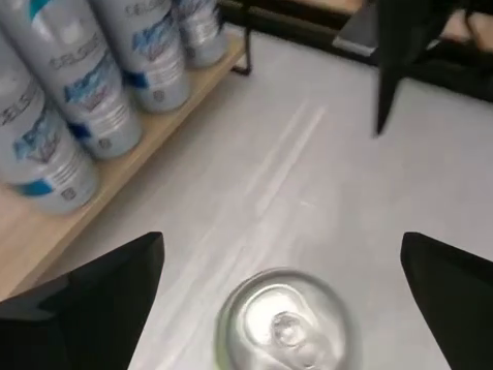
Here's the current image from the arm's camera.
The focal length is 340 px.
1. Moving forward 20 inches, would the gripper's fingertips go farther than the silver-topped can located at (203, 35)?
yes
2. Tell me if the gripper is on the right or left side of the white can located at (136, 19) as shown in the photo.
right
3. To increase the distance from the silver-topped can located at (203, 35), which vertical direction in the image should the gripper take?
down
